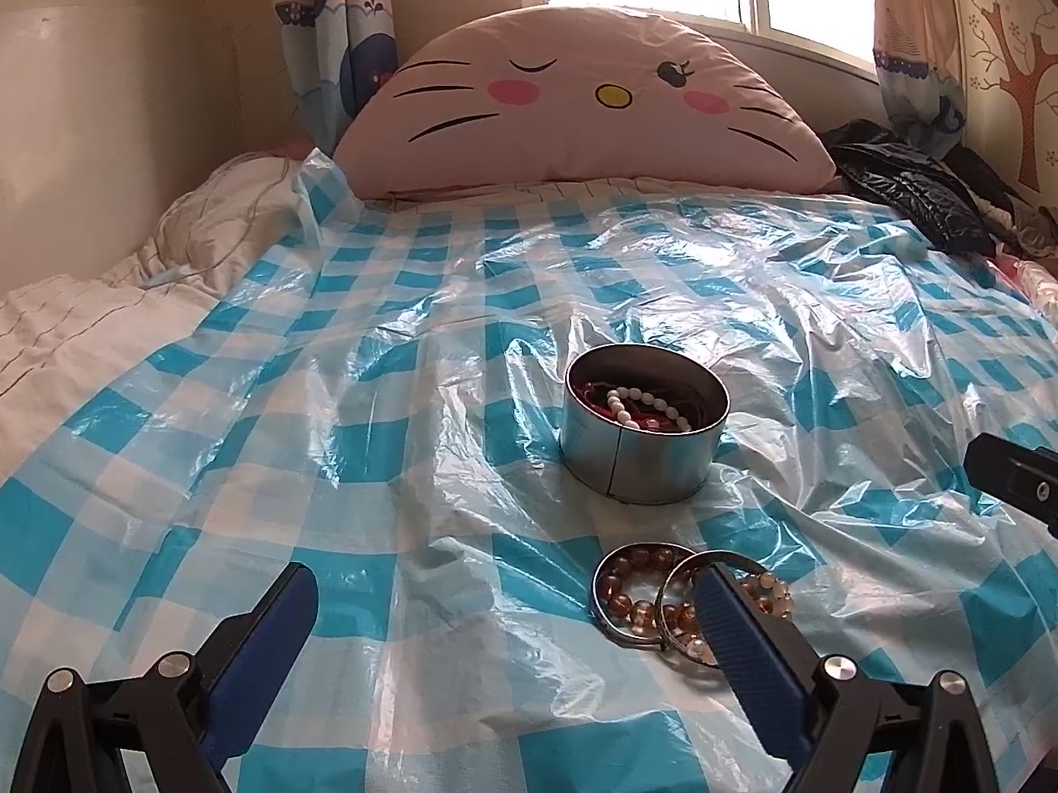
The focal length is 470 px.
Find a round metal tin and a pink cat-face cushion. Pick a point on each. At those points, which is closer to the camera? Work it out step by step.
Round metal tin: pixel (637, 467), depth ≈ 24.0 cm
Pink cat-face cushion: pixel (583, 102), depth ≈ 73.6 cm
Depths: 24.0 < 73.6
Answer: round metal tin
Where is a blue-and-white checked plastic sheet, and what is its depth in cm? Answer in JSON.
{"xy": [393, 413], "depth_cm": 32.3}
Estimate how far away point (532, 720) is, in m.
0.136
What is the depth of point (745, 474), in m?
0.267
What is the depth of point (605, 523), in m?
0.241
